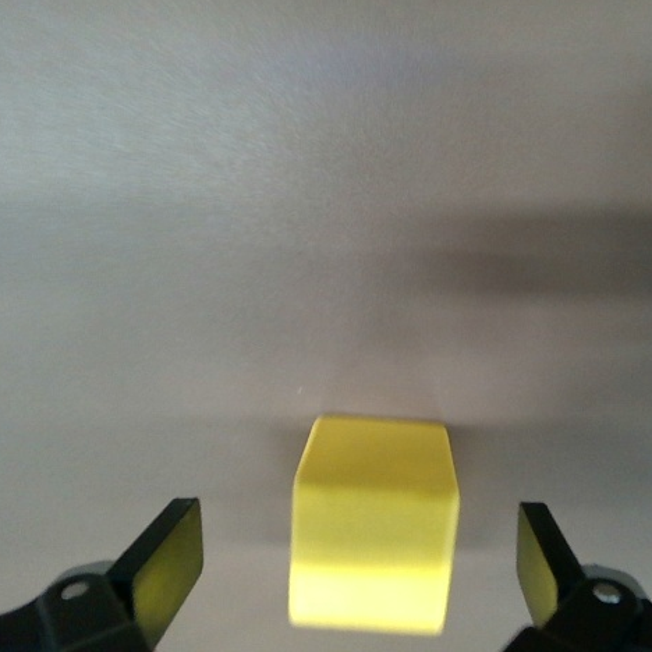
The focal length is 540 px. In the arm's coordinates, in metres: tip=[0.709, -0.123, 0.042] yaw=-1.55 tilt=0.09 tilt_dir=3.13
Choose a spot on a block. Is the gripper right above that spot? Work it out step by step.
Block: pixel (376, 491)
Going straight down, the gripper lands at: (365, 516)
Error right in the picture: about 0.004 m
Error up in the picture: about 0.010 m
Picture right, in the arm's axes = (cos(yaw), sin(yaw)) = (cos(-1.55), sin(-1.55)) = (0.021, -1.000)
Picture up, in the arm's axes = (-sin(yaw), cos(yaw)) = (1.000, 0.021)
Move = error right * picture right + error up * picture up = 0.004 * (0.021, -1.000) + 0.010 * (1.000, 0.021) = (0.010, -0.004) m
New position = tip + move = (0.709, -0.123) + (0.010, -0.004) = (0.719, -0.127) m
Length of the move = sqrt(0.010^2 + (-0.004)^2) = 0.011 m
Lined up (within 0.02 m)? 0.011 < 0.02, so yes
